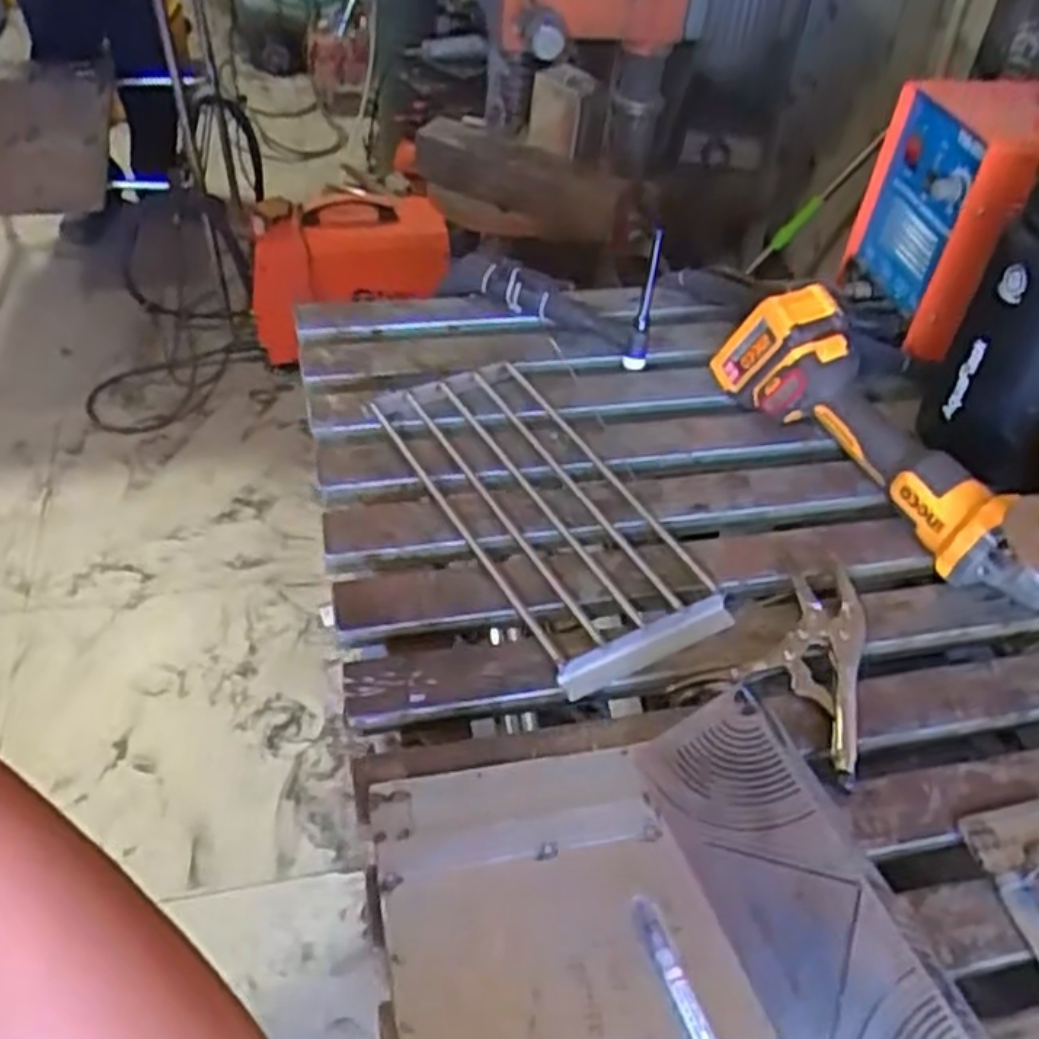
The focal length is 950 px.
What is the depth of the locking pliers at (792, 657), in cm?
68.7
